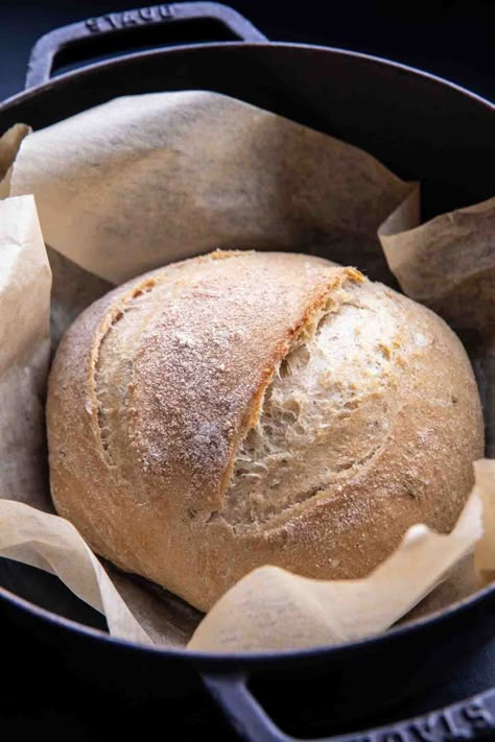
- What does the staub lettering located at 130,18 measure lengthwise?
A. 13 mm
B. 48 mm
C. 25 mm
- B
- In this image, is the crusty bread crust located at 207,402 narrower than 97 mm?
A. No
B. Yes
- A
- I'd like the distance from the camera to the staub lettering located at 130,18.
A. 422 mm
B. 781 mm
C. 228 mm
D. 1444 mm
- B
